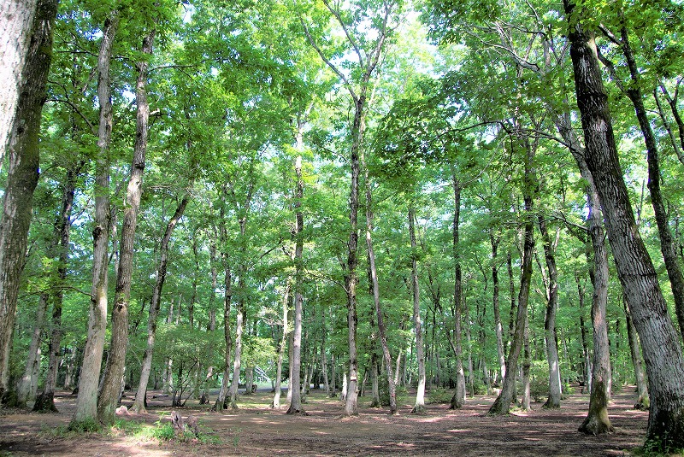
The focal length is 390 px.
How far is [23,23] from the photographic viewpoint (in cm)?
300

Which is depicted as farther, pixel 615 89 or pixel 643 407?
pixel 643 407

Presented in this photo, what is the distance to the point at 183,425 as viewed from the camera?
861 cm

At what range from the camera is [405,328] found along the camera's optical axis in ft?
109

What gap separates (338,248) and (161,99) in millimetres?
9272

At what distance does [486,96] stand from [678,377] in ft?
19.6

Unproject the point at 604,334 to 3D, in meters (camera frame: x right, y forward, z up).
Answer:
(6.69, 9.95, -2.70)

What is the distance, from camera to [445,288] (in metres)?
27.7

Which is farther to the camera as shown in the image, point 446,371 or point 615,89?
point 446,371

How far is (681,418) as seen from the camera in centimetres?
557

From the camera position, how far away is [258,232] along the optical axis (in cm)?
1977

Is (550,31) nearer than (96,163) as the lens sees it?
Yes

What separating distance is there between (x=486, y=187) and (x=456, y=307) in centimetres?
662

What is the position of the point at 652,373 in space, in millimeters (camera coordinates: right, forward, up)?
(4597, 5789, -2150)

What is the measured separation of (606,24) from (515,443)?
28.1ft

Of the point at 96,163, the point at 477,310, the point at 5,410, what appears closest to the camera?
the point at 96,163

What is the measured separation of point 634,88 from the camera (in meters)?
7.87

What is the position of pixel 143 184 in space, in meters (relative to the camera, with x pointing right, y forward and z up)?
(-6.11, 12.03, 1.34)

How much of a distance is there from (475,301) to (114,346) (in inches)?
1223

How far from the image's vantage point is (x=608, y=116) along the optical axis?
652cm

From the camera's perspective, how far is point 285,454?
7652 millimetres

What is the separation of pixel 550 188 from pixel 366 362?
16.8 metres

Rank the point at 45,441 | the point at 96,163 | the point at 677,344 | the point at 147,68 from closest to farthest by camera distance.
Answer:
the point at 677,344
the point at 45,441
the point at 96,163
the point at 147,68
